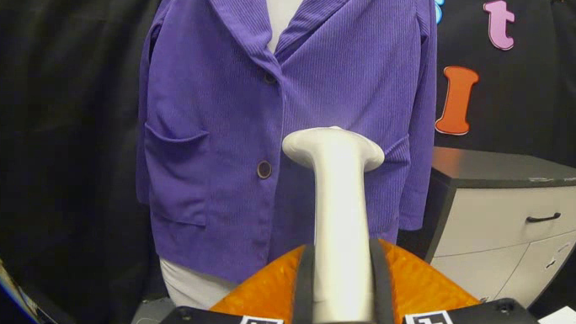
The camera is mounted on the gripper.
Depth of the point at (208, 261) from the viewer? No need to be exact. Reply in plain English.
It's about 37cm away.
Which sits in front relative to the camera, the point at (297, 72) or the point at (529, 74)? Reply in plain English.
The point at (297, 72) is nearer.
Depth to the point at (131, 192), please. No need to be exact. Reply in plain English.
Estimated at 103cm.
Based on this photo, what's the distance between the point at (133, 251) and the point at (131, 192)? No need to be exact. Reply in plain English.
roughly 33cm
